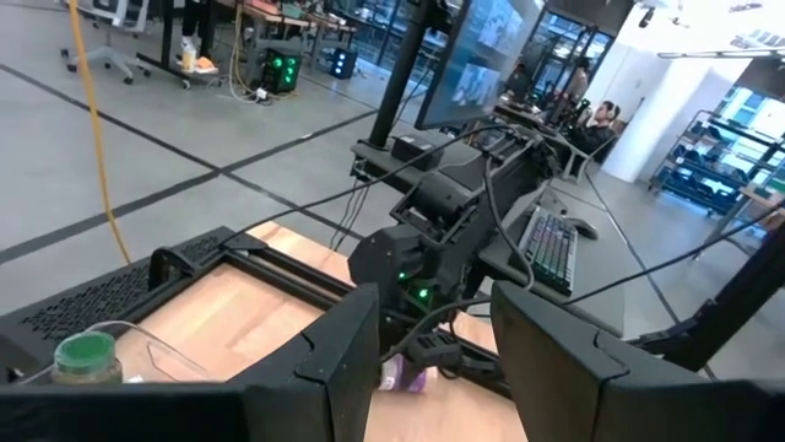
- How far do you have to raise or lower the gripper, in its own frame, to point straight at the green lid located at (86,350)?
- Down by 179 mm.
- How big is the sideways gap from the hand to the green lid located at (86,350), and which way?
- Left by 299 mm.
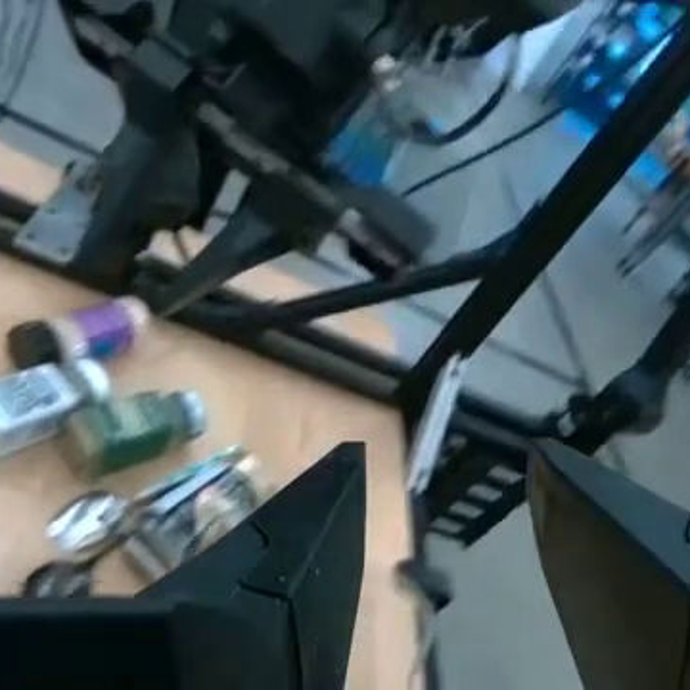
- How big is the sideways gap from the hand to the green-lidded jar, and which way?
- Left by 211 mm.
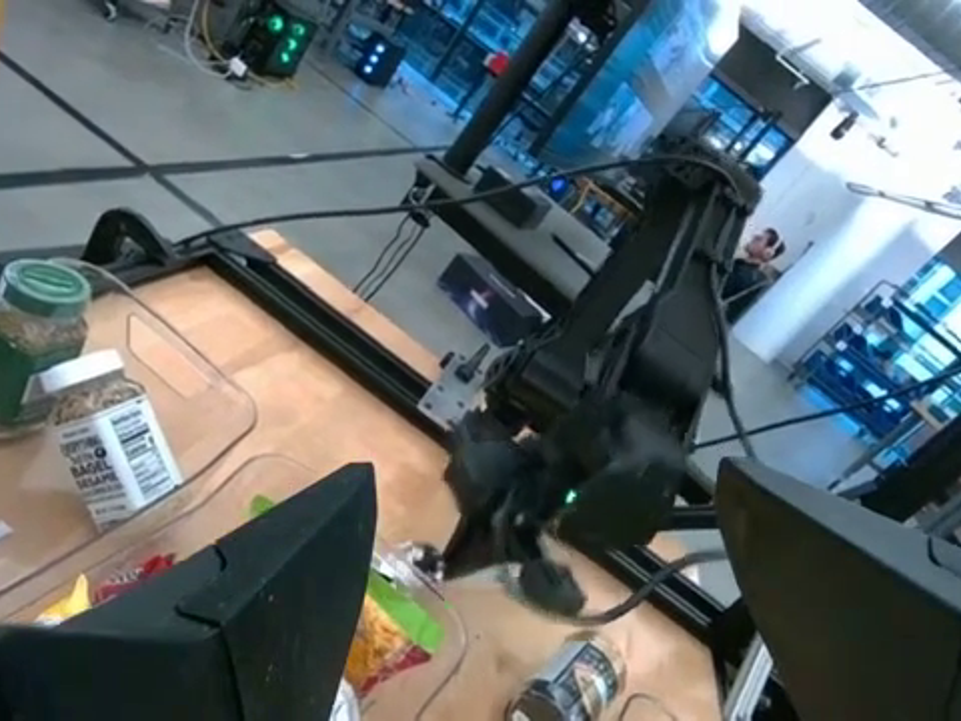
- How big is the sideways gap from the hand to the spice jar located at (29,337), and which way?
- Left by 271 mm.
